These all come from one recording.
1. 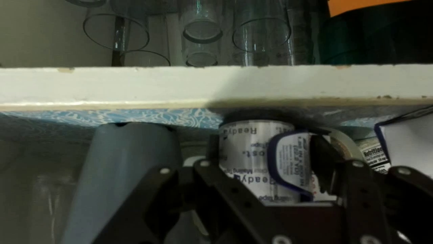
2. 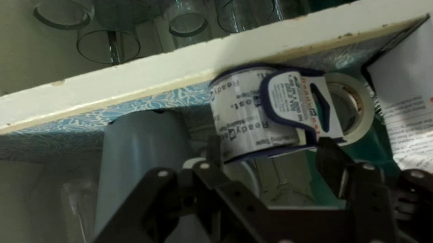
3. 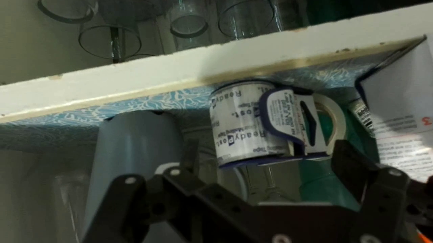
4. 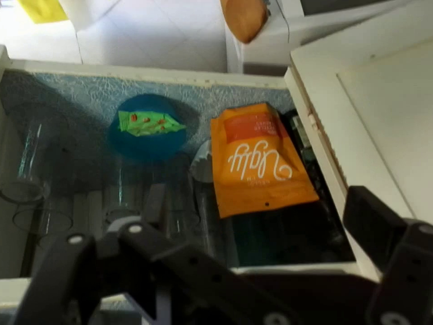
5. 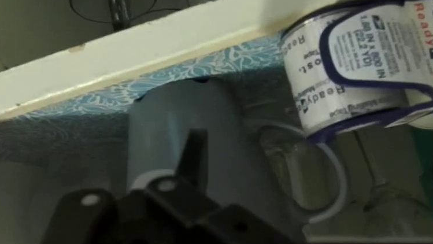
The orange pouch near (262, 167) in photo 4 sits 49.3 cm from the camera.
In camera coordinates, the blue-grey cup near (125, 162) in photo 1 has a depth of 15.7 cm.
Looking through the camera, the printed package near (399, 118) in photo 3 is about 15.9 cm away.
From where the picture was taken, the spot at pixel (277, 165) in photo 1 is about 14.1 cm away.
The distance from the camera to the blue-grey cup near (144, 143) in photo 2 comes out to 18.1 cm.
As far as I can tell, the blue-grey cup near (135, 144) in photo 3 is 17.4 cm from the camera.
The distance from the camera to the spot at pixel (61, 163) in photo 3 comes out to 24.9 cm.
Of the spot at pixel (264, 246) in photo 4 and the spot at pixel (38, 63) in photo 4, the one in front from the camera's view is the spot at pixel (38, 63) in photo 4.
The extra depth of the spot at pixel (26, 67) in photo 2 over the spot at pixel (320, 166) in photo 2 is 11.5 cm.
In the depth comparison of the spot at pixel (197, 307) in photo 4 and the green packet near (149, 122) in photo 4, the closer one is the spot at pixel (197, 307) in photo 4.
